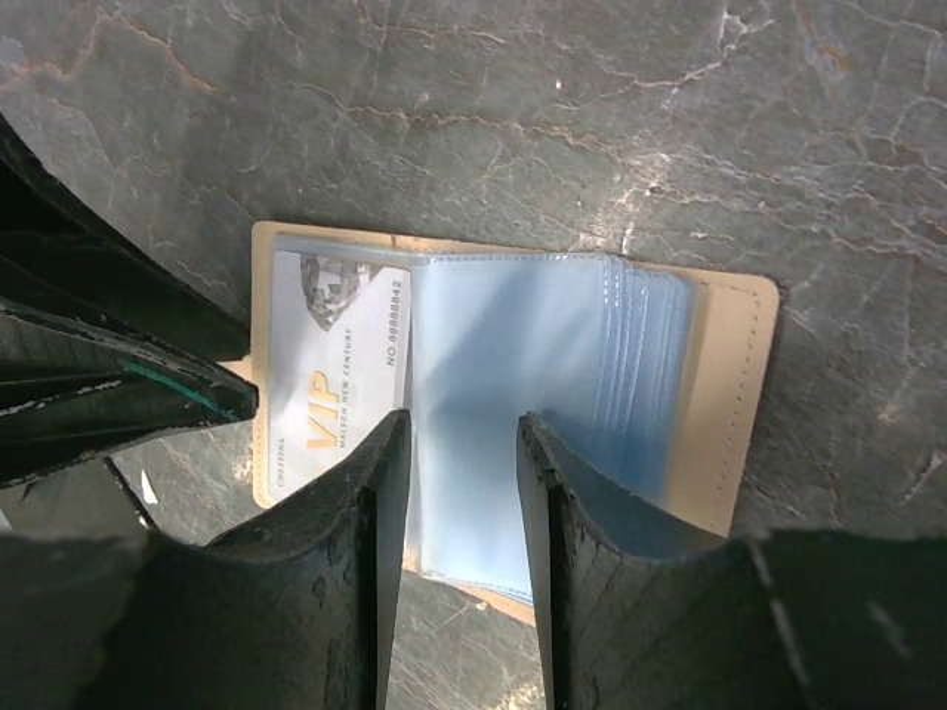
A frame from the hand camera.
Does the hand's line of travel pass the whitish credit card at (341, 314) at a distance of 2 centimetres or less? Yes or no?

no

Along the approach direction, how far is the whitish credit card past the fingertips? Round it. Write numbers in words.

five centimetres

